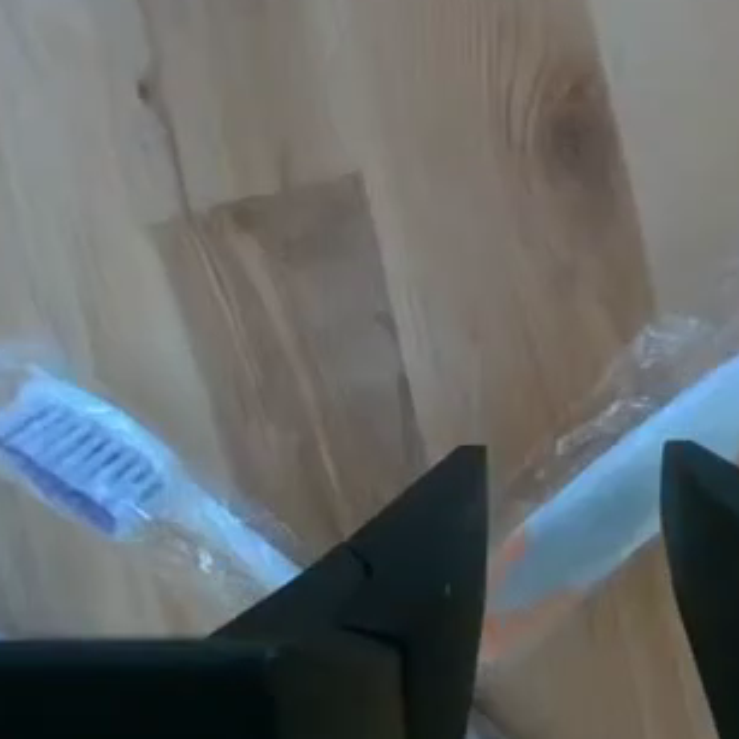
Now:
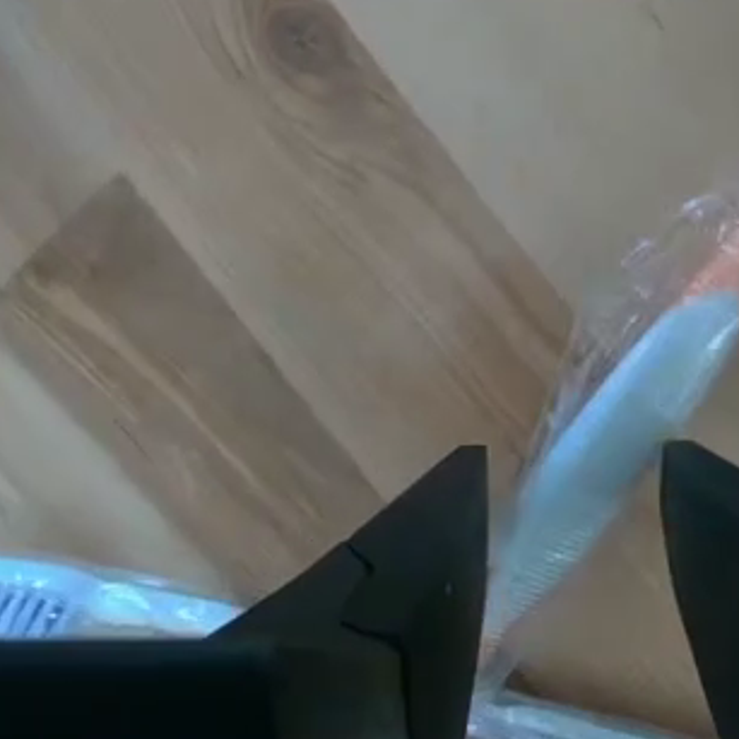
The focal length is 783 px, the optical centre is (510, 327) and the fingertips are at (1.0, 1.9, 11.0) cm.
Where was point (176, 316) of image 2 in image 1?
[342, 312]
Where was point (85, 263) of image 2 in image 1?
[284, 232]
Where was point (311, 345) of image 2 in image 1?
[452, 396]
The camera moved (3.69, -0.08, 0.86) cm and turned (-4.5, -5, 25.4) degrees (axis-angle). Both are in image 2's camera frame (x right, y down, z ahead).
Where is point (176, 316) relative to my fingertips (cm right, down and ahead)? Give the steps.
Same point in image 1: (342, 312)
Lens distortion: small
Without the rotation = (342, 312) rotated by (4.5, 5, -25.4) degrees = (406, 311)
Shift in x = 406 − 176 = 230 px
Pixels from centre = 406 − 510 = -104 px
Depth = (focal length × move right − pixels from centre × move ahead) / shift = (783 × 3.69 − (-104) × 0.86) / 230 = (2889.27 − (-89.44)) / 230 = 2978.71 / 230 = 13.0 cm
Right of the camera = (x − centre x) × depth / focal length = (176 − 510) × 13.0 / 783 = -5.5 cm
Down from the camera = (y − centre y) × depth / focal length = (316 − 327) × 13.0 / 783 = -0.2 cm
Offset = (right, down, depth) − fingertips = (-5.5, -0.2, 13.0) − (1.0, 1.9, 11.0) = (-6.5, -2.1, 2.0) cm
Between the fingers? no
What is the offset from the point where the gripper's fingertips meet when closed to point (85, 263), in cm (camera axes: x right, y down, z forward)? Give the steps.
Same point in image 1: (284, 232)
Lens distortion: small
Without the rotation = (284, 232) rotated by (4.5, 5, -25.4) degrees = (321, 264)
Shift in x = 321 − 85 = 236 px
Pixels from centre = 321 − 510 = -189 px
Depth = (focal length × move right − pixels from centre × move ahead) / shift = (783 × 3.69 − (-189) × 0.86) / 236 = (2889.27 − (-162.54)) / 236 = 3051.81 / 236 = 12.9 cm
Right of the camera = (x − centre x) × depth / focal length = (85 − 510) × 12.9 / 783 = -7.0 cm
Down from the camera = (y − centre y) × depth / focal length = (263 − 327) × 12.9 / 783 = -1.1 cm
Offset = (right, down, depth) − fingertips = (-7.0, -1.1, 12.9) − (1.0, 1.9, 11.0) = (-8.0, -3.0, 1.9) cm
Between the fingers? no
